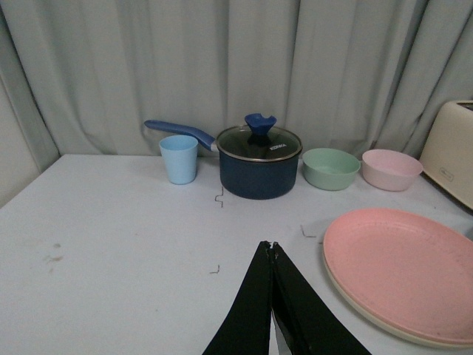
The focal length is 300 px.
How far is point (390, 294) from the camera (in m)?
0.373
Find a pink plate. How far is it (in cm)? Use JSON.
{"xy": [400, 265], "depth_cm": 41.6}
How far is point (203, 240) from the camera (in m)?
0.473
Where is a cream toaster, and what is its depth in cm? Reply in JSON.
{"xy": [446, 159], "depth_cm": 58.4}
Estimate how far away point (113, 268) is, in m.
0.421
